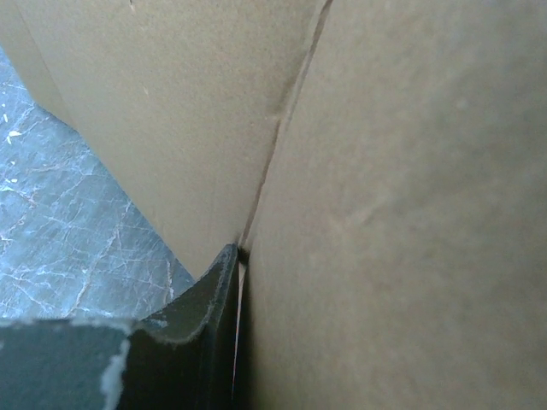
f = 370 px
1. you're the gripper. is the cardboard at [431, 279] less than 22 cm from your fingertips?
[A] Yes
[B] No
[A]
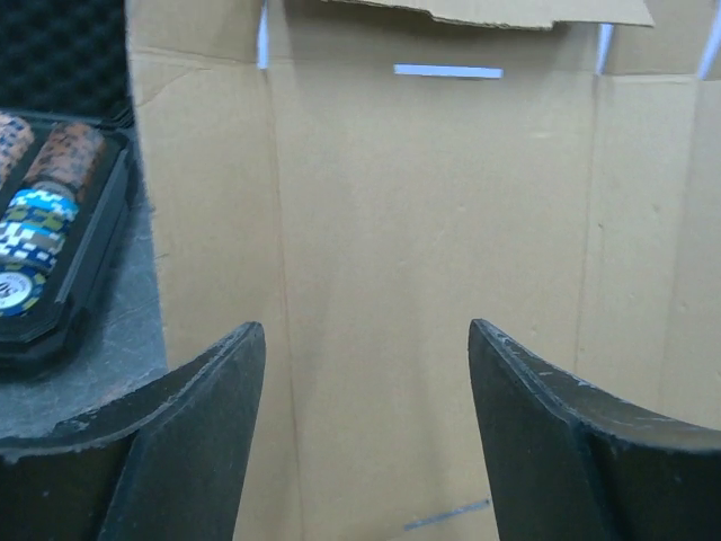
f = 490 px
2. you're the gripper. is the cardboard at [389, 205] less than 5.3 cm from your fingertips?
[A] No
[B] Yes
[A]
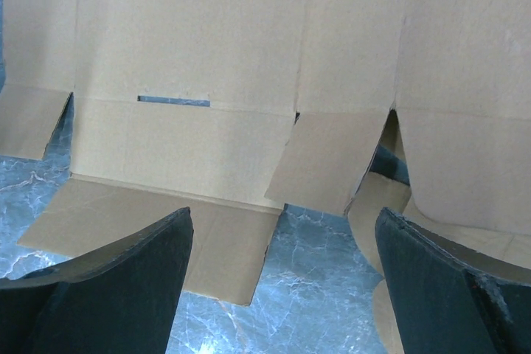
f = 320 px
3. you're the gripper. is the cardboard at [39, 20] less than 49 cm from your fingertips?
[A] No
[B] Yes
[B]
